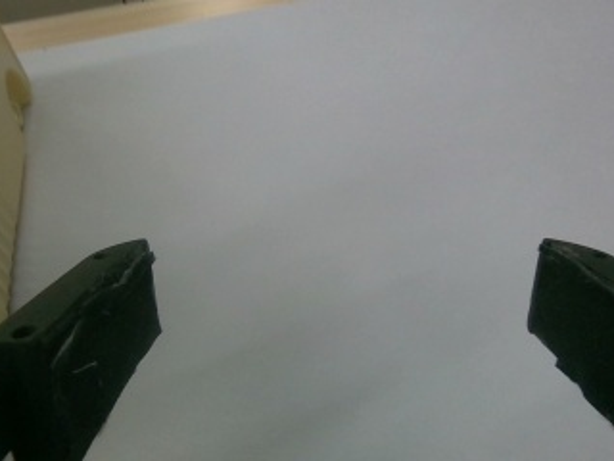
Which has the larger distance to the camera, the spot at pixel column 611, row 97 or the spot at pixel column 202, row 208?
The spot at pixel column 611, row 97

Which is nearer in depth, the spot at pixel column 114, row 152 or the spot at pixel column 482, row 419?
The spot at pixel column 482, row 419

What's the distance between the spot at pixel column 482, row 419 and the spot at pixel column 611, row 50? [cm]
30.2 cm

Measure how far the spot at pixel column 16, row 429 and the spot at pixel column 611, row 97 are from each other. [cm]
34.8 cm

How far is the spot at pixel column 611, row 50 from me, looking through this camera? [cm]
31.1 cm

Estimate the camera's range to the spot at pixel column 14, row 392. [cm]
6.0 cm

